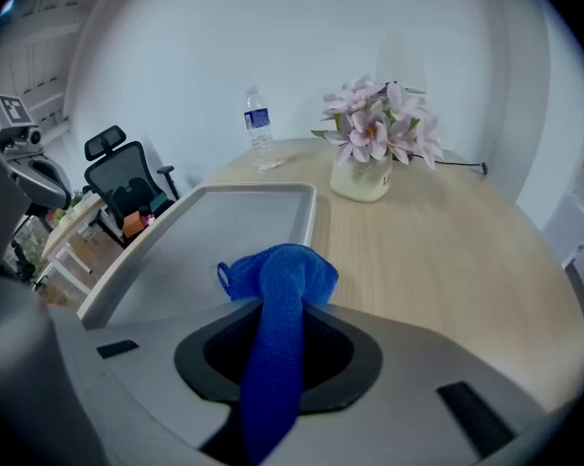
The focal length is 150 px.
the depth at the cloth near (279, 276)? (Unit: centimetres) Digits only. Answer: 10.3
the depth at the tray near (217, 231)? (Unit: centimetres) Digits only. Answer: 21.6
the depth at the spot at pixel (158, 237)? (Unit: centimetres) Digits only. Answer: 21.4
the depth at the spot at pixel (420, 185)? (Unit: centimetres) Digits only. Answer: 27.8
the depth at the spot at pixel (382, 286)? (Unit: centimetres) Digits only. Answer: 14.6
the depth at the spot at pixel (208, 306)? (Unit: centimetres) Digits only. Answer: 13.5
